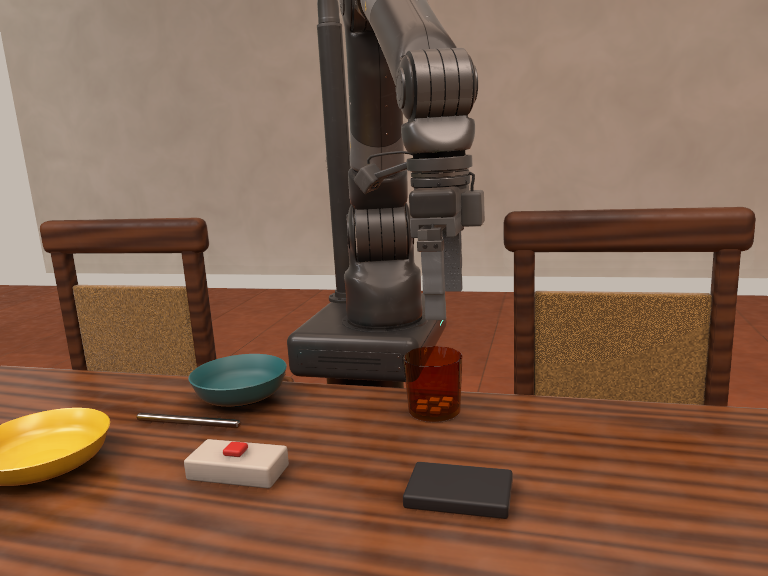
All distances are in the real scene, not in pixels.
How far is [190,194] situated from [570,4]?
3510 millimetres

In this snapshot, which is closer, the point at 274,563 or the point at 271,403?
the point at 274,563

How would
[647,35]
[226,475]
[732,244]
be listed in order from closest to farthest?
[226,475]
[732,244]
[647,35]

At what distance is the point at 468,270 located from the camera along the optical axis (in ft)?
16.794

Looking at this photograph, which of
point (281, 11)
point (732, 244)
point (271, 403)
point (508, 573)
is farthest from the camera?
point (281, 11)

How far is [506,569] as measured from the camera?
60.7 cm

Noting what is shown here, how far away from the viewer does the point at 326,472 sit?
80.0 cm

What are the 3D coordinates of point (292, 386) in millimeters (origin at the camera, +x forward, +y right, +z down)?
(1084, -160, 172)

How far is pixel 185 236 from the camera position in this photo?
1379 mm

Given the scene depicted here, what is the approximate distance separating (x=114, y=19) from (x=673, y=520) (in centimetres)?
598.9

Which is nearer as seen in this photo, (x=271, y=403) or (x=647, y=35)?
(x=271, y=403)

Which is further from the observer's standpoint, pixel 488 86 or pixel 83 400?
pixel 488 86

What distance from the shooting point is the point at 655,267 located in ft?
15.542

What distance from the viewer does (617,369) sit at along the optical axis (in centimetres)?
122.0

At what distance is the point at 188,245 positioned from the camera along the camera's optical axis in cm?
138.3

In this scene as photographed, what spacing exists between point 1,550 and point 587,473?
67.9 centimetres

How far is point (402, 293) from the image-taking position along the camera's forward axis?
3.826 ft

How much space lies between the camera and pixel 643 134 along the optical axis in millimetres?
4531

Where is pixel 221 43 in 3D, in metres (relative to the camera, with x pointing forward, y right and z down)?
(5.181, -1.360, -2.047)

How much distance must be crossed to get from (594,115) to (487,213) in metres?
1.067

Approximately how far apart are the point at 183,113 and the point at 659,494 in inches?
214.35

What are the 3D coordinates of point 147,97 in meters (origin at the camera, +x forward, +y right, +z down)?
(5.477, -2.093, -1.686)

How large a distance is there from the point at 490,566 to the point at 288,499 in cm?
25.8
